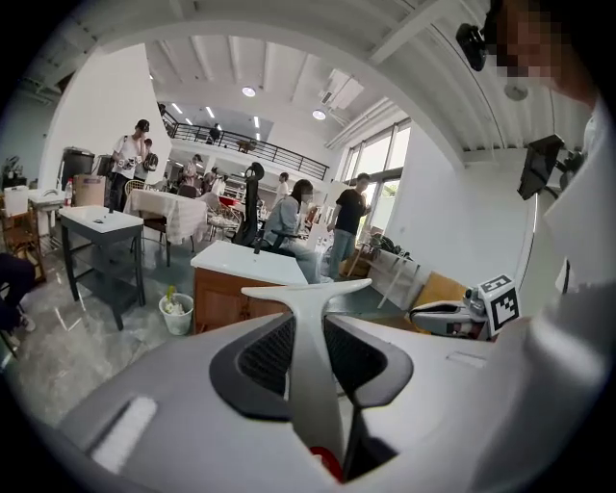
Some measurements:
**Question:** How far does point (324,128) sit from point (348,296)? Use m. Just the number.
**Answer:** 7.14

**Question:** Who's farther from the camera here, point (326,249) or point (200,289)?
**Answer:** point (326,249)

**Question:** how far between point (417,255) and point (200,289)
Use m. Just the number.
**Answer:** 2.82

